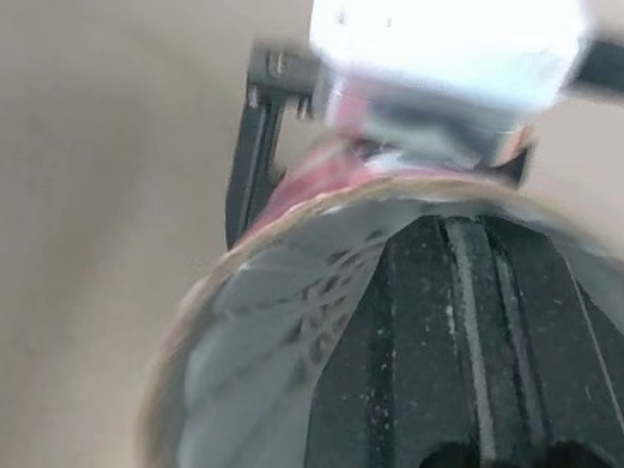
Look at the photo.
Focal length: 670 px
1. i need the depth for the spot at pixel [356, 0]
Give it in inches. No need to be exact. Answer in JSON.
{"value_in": 4}
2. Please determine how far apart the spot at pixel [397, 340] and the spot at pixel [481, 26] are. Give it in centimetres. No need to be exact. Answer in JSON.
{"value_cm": 7}
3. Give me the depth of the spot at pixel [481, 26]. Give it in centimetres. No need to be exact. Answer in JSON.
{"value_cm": 11}
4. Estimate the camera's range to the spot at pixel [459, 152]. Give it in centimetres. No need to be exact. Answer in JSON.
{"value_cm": 13}
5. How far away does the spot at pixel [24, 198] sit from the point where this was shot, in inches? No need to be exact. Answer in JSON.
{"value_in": 10}
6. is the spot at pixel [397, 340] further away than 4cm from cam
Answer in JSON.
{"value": true}
